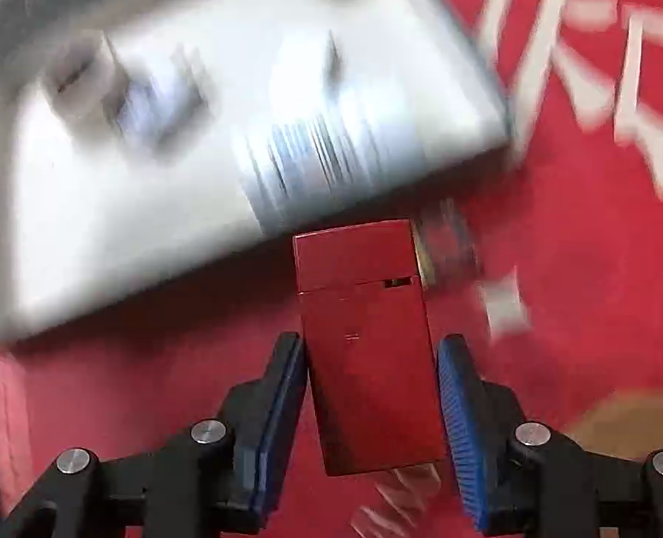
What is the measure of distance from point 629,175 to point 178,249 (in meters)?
0.219

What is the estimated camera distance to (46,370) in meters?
0.213

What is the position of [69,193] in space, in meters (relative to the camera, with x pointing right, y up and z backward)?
(-0.154, 0.040, -0.235)

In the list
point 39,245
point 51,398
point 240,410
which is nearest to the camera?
point 240,410

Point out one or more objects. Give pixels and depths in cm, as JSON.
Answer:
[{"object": "red lighter", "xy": [364, 345], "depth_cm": 11.2}, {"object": "box", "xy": [70, 196], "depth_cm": 23.5}]

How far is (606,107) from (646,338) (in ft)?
0.385

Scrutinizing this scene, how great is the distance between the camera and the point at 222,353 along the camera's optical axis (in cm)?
19.7

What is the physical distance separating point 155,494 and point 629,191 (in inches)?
8.48

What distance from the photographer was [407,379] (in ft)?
0.361

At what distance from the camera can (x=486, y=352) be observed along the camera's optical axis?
0.176 m

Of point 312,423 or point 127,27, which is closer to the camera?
point 312,423

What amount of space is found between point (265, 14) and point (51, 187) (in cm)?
16.7

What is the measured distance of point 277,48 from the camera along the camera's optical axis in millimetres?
233

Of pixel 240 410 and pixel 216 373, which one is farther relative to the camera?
pixel 216 373

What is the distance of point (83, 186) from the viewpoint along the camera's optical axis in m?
0.234

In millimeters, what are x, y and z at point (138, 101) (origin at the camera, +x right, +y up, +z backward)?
(-105, 87, -219)

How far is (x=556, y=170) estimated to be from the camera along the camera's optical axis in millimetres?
189

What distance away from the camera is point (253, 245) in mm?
196
